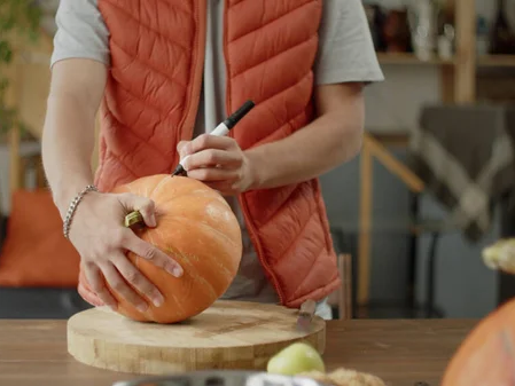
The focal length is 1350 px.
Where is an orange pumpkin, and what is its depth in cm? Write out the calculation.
Pixel: (185, 243)
Opposite edges: (168, 322), (196, 180)
Span in the image = √((196 - 168)² + (322 - 180)²) = 145 px
Real span ≈ 20.7 cm
Depth = focal length × real span / span in the image = 1350 × 20.7 / 145 = 192.7 cm
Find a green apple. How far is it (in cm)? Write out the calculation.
Pixel: (296, 360)
Opposite edges: (267, 363), (321, 357)
Span in the image = √((321 - 267)² + (363 - 357)²) = 54 px
Real span ≈ 6.4 cm
Depth = focal length × real span / span in the image = 1350 × 6.4 / 54 = 160.0 cm
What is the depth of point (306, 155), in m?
2.181
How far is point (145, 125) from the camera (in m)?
2.239
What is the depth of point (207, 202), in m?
1.957
